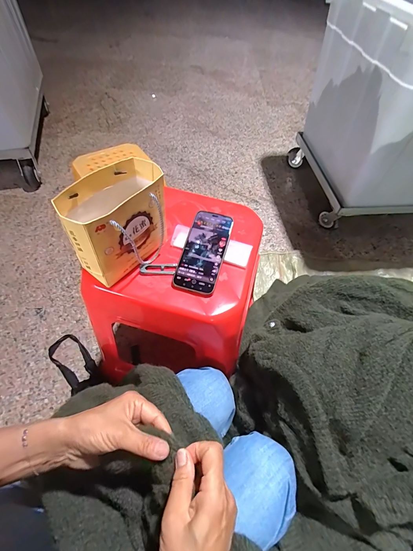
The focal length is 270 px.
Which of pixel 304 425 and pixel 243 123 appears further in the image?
pixel 243 123

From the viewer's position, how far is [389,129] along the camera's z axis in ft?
2.65

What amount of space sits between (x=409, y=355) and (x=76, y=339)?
88.7 cm

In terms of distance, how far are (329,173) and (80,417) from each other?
1199 millimetres

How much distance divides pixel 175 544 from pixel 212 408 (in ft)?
0.74

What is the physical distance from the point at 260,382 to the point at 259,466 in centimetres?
18.7

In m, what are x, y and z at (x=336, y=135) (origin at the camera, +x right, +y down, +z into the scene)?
(0.512, -0.551, 1.073)

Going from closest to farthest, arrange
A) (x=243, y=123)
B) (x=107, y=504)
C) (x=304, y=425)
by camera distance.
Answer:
1. (x=107, y=504)
2. (x=304, y=425)
3. (x=243, y=123)

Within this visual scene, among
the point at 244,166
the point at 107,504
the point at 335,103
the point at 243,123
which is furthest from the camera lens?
the point at 243,123

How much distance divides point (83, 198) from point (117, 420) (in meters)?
0.31

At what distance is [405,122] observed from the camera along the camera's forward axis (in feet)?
2.54

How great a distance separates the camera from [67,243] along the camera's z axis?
111.2cm

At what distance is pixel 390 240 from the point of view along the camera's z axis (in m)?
1.20

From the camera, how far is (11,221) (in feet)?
3.75

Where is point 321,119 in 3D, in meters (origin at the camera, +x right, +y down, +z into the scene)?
(0.486, -0.657, 1.148)

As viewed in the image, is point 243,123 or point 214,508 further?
point 243,123

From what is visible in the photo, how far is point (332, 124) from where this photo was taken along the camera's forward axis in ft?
3.54

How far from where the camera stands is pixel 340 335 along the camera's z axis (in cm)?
51.4

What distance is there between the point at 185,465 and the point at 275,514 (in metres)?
0.21

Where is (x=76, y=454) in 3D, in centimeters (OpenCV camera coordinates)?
(-14.0, 19.3, 29.3)

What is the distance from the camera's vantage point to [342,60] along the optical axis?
36.82 inches

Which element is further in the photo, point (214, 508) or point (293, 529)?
point (293, 529)

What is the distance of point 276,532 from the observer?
1.282ft
